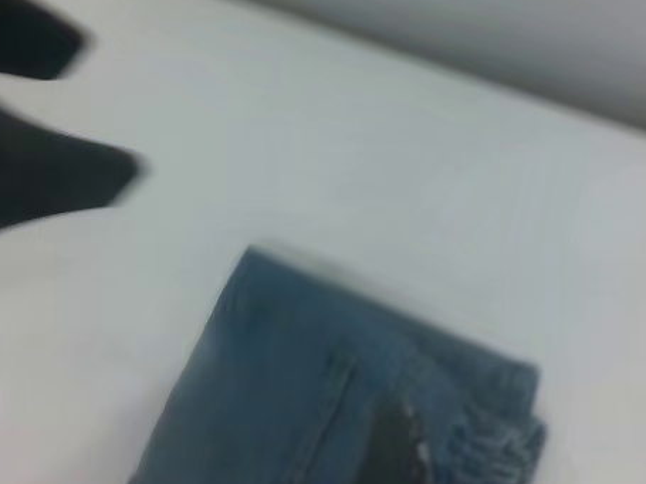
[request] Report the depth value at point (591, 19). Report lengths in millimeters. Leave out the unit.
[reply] 676
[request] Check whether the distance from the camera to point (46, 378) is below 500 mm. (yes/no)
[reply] no
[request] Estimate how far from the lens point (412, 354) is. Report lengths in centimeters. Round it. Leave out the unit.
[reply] 62
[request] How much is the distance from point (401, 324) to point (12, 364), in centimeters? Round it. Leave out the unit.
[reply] 32
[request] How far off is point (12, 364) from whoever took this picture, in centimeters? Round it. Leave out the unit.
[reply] 70
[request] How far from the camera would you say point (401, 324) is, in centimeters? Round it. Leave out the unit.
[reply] 64
